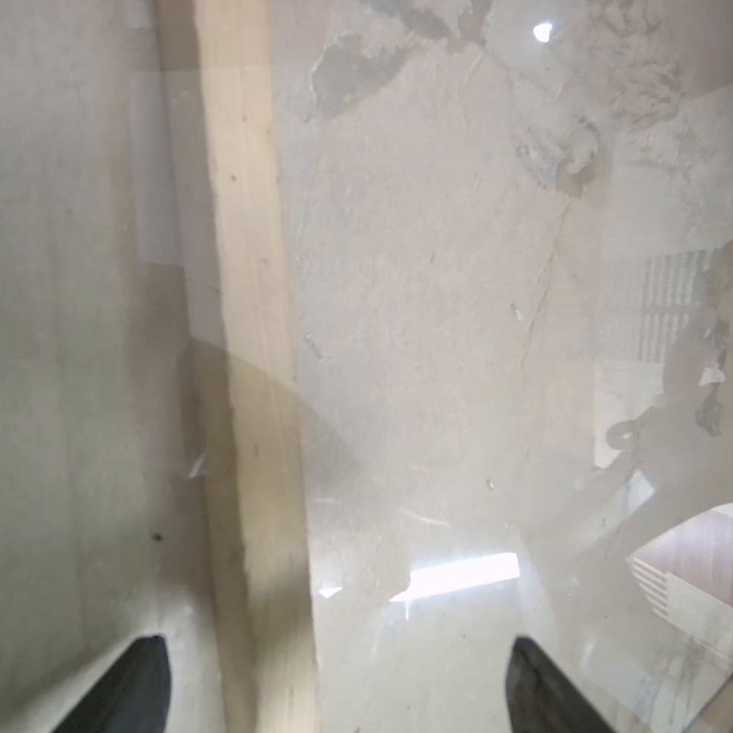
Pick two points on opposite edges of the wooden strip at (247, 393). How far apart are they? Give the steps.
Physical span ~ 2.0 cm
Opposite edges: (200, 398), (293, 389)
Span in the image = sqrt((293 - 200)**2 + (398 - 389)**2) = 93 px
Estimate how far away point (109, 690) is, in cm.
7.8
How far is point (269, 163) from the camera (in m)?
0.109
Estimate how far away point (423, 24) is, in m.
0.132
